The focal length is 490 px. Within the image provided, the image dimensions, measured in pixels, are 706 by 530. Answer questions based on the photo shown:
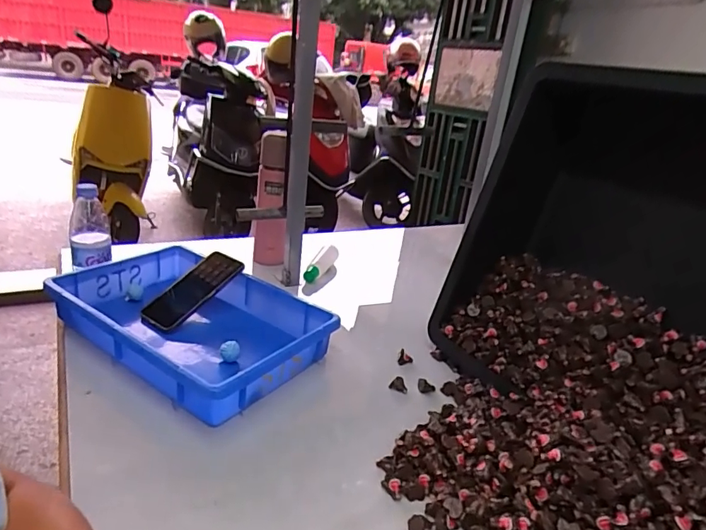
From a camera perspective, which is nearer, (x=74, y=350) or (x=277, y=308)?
(x=74, y=350)

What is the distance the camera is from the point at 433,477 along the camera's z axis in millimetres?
505

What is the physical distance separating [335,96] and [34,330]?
172.9cm

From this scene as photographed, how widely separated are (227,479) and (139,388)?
18.3 cm

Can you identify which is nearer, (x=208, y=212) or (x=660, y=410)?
(x=660, y=410)

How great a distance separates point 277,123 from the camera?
0.802 meters

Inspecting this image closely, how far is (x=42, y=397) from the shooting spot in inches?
58.82

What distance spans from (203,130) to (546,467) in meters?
2.601

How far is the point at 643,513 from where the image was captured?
43.0 centimetres

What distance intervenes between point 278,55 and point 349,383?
2294 millimetres

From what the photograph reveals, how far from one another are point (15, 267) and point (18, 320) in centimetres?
56.5

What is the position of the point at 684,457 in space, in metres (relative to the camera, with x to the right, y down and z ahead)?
(0.302, 0.176, 0.471)

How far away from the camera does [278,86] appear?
99.40 inches

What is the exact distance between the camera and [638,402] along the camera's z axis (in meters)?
0.546

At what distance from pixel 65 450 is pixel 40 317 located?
1703 mm

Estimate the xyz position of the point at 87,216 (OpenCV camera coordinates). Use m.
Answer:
(-0.434, -0.080, 0.774)

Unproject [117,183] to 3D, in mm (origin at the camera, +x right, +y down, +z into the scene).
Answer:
(-1084, -373, 2192)

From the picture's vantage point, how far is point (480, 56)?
88.41 inches

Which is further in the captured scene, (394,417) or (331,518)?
(394,417)

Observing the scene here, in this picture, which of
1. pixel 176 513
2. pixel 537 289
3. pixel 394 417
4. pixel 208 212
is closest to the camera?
pixel 176 513

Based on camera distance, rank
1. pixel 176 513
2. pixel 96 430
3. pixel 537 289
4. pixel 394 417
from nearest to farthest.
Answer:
pixel 176 513, pixel 96 430, pixel 394 417, pixel 537 289

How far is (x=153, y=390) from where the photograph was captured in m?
0.584

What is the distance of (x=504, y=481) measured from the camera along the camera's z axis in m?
0.488
